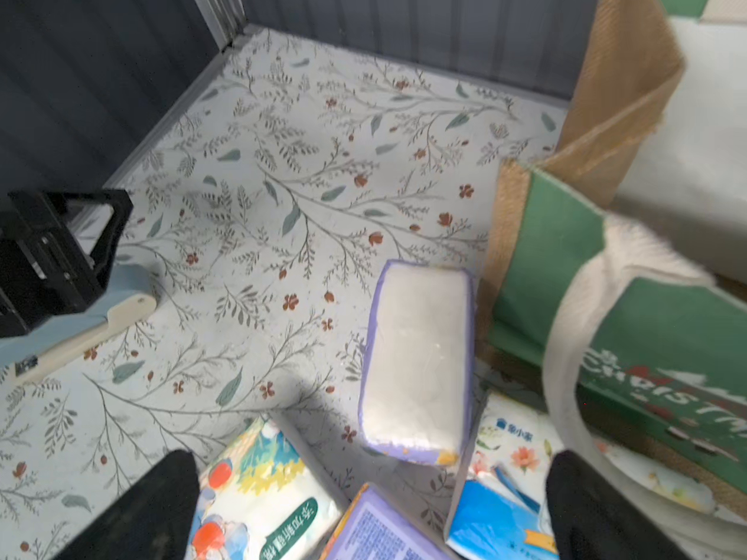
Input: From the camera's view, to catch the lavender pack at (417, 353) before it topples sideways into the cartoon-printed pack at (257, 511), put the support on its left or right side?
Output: Left
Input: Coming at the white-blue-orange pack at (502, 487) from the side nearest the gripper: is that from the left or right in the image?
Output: Left
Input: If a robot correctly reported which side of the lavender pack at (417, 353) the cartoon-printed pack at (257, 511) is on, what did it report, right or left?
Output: Left
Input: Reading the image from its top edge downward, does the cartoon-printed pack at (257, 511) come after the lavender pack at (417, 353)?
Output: Yes
